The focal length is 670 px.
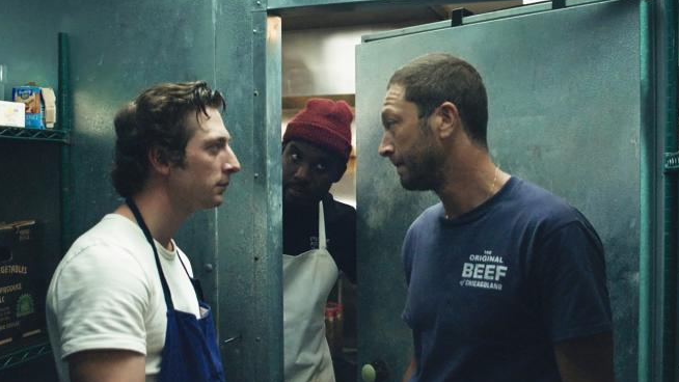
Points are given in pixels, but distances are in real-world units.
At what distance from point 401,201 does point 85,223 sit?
1.14 metres

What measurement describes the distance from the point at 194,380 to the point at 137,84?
1142 millimetres

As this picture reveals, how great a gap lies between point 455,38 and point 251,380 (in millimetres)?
1295

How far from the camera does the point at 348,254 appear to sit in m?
2.75

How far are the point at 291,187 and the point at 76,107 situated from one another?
2.77 feet

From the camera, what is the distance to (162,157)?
1.72m

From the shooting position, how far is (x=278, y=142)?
2.20 metres

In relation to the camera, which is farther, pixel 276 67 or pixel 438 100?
pixel 276 67

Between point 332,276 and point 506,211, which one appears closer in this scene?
point 506,211

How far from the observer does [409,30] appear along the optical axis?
89.0 inches

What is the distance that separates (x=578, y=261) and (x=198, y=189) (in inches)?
37.1

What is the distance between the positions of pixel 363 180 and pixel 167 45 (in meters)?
0.82

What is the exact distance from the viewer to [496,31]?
205 centimetres

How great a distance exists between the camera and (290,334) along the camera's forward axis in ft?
8.63

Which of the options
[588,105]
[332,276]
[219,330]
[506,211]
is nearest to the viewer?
[506,211]

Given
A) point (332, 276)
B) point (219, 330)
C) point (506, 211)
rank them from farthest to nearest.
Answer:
1. point (332, 276)
2. point (219, 330)
3. point (506, 211)

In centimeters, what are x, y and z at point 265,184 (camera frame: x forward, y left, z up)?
(219, 24, 2)

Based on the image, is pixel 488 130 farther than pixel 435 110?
Yes

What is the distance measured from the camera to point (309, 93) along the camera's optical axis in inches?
157

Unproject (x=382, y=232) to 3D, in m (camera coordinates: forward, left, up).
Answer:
(2.30, -0.15, -0.14)

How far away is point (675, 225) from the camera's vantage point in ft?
5.68

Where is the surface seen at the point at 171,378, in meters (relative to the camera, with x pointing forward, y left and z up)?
(1.56, 0.39, -0.44)

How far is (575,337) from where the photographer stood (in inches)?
55.8
